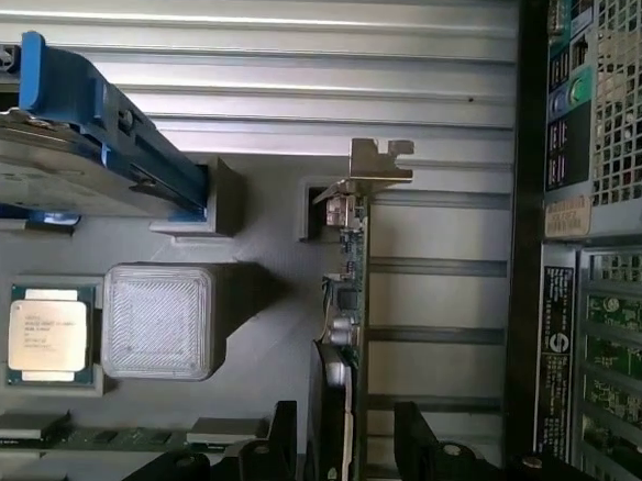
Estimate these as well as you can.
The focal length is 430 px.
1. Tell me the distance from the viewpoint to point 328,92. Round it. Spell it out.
twenty-six centimetres
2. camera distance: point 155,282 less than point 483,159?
yes
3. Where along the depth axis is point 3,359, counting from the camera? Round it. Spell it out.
twenty-four centimetres
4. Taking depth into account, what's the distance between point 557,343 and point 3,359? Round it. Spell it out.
thirty-one centimetres
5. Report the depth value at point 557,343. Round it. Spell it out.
twenty-three centimetres
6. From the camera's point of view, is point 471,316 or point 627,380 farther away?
point 471,316
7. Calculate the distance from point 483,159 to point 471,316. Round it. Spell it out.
nine centimetres
